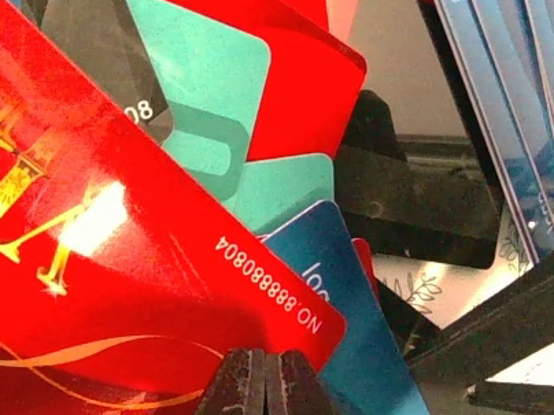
> Depth of the spot at pixel [73, 382] from the viewer?
8.2 centimeters
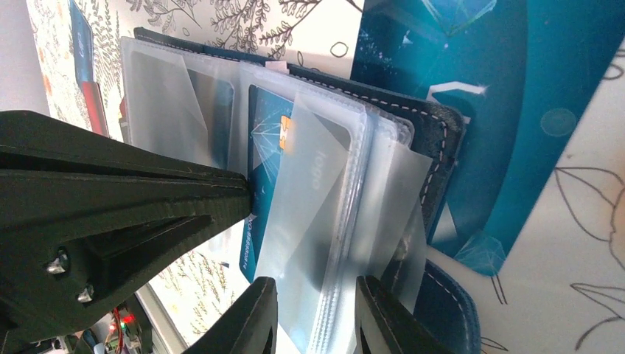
> Depth of the spot at pixel [413, 115] from the viewer?
7.6 centimeters
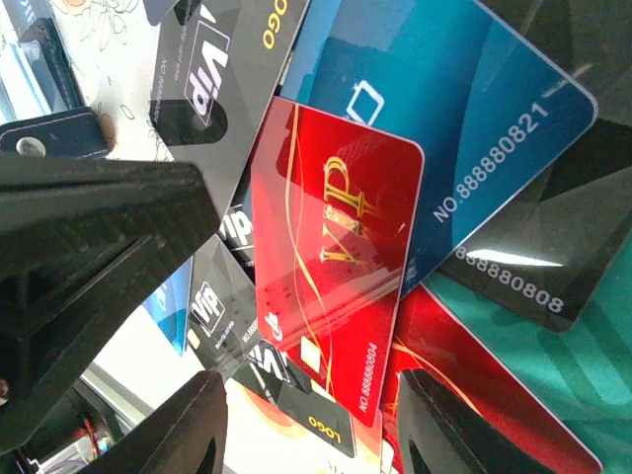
> Depth of the spot at pixel [548, 382] from the viewer?
8.0 centimeters
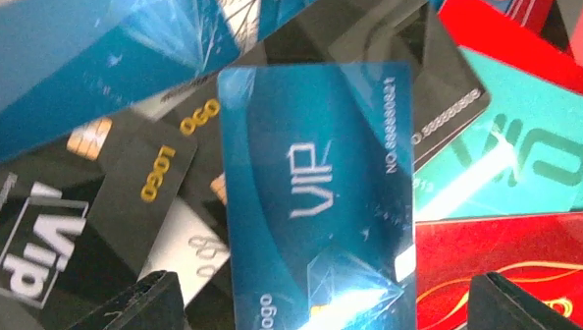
> Depth of the spot at pixel [293, 201] from the viewer?
12.2 centimeters
